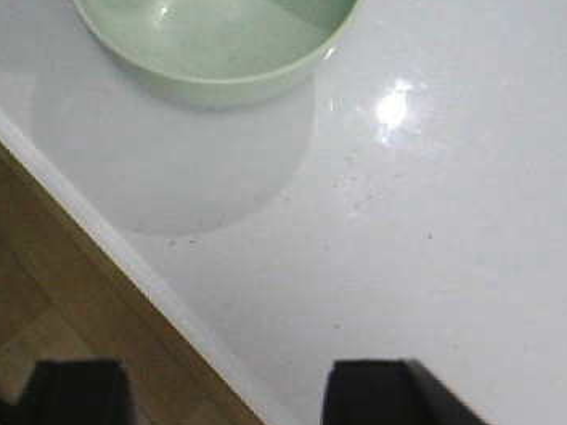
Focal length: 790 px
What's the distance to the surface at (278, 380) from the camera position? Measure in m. 0.334 meters.
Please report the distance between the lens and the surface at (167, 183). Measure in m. 0.364 meters.
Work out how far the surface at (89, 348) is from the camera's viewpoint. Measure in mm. 1097 millimeters.
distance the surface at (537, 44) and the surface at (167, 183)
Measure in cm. 20.3 centimeters.
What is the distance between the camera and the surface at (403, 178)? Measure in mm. 379 millimeters.
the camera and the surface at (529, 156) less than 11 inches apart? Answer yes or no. No.
